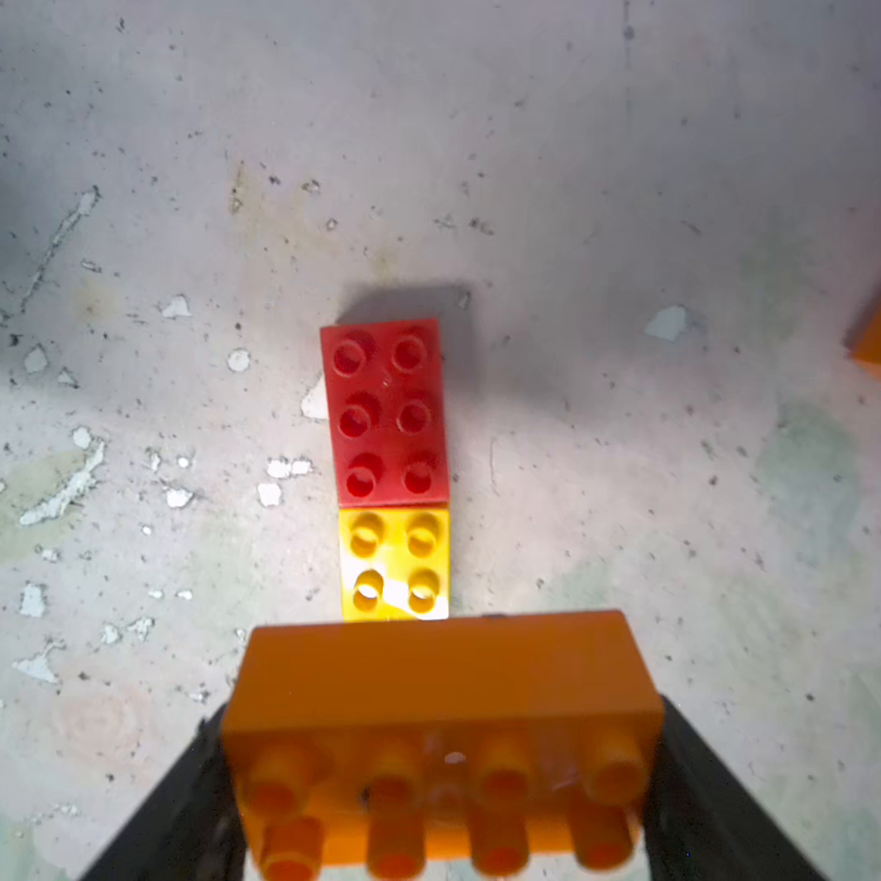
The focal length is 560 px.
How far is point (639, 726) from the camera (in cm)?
8.0
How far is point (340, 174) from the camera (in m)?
0.163
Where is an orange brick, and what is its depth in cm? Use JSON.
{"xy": [446, 739], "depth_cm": 7.9}
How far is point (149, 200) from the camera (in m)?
0.168
